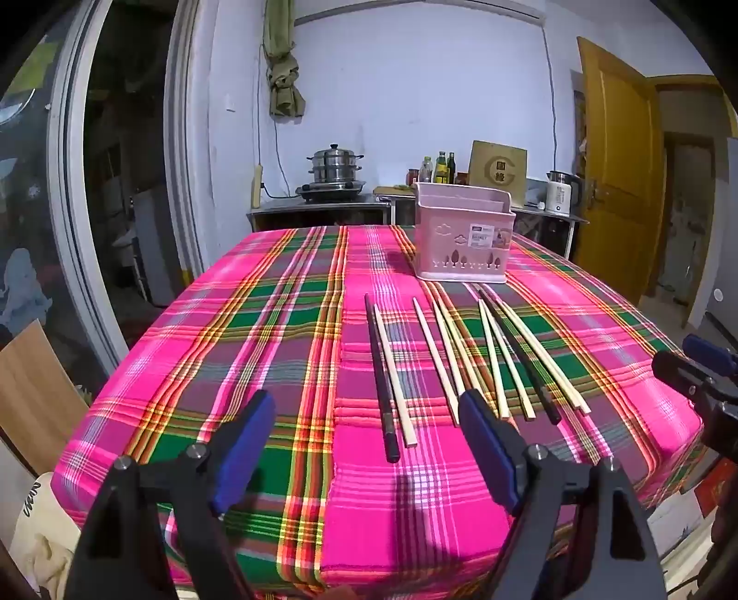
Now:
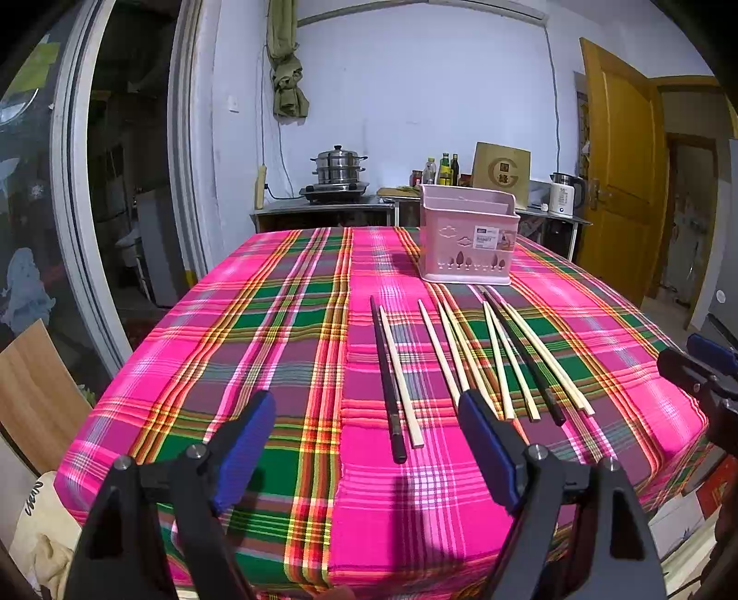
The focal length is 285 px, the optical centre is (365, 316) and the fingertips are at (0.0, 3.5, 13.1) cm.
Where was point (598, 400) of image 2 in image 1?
[594, 399]
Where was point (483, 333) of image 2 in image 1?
[478, 331]
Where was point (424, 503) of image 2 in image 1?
[418, 502]
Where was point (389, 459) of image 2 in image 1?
[383, 458]
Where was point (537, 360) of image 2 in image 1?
[532, 359]
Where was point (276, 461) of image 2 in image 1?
[271, 460]
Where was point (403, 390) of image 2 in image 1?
[397, 389]
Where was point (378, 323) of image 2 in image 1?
[372, 321]
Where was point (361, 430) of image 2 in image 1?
[356, 429]
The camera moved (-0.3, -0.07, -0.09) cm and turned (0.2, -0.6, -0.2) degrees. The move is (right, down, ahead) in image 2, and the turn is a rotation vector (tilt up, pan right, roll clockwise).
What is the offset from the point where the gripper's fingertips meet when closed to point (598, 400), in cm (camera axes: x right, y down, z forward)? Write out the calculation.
In image 1: (594, 399)
Lens distortion: too large to triangulate
Depth ≈ 18.6 cm
Right of the camera ≈ 21.3 cm
Down from the camera ≈ 7.7 cm
From the fingertips = (right, down, depth) - fingertips = (21.3, 7.7, 18.6) - (0.0, 3.5, 13.1) = (21.3, 4.2, 5.5) cm
Between the fingers? no
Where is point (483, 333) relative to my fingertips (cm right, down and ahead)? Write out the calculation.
In image 1: (478, 331)
Lens distortion: small
Without the rotation = (478, 331) rotated by (-0.2, 0.6, 0.2) degrees = (481, 332)
Parallax in x = 481 - 483 = -2 px, too small to triangulate
Depth ≈ 28.9 cm
Right of the camera ≈ 12.8 cm
Down from the camera ≈ 1.8 cm
From the fingertips = (right, down, depth) - fingertips = (12.8, 1.8, 28.9) - (0.0, 3.5, 13.1) = (12.8, -1.7, 15.8) cm
Between the fingers? no
